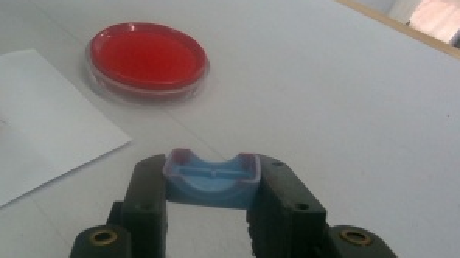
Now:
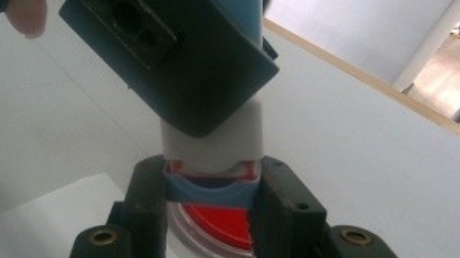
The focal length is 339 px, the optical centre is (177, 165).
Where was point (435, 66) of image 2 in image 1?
[435, 2]
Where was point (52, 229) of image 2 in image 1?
out of view
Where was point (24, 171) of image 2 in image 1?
out of view
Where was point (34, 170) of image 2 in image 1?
out of view
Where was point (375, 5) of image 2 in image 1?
out of view
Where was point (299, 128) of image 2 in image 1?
[227, 19]
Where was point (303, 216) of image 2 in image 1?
on the gripper
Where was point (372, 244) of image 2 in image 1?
on the gripper
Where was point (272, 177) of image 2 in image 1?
on the gripper
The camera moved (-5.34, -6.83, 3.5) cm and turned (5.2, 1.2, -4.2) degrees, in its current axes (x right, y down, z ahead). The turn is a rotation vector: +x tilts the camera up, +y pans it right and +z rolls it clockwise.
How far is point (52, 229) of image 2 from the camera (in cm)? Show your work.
Match in image 1: out of view, so can't triangulate
Estimated depth ≈ 15.9 cm
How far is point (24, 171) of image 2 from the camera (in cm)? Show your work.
Match in image 1: out of view, so can't triangulate
Estimated depth ≈ 18.0 cm
